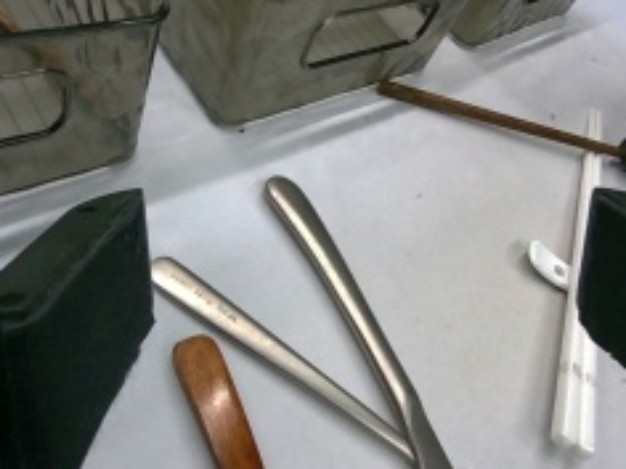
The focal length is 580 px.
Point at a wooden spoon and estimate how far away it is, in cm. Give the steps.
Position in the image: (197, 359)
Edges: (202, 428), (241, 412)
Size in pixels = sqrt((241 - 202)**2 + (428 - 412)**2) = 42 px
True size ~ 1.3 cm
Distance from the camera = focal length * true size / size in pixels = 580 * 1.3 / 42 = 18.0 cm
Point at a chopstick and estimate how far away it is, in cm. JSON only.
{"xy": [388, 88], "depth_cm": 32.0}
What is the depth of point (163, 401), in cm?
18.8
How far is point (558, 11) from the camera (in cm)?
44.5
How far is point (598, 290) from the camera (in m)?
0.094
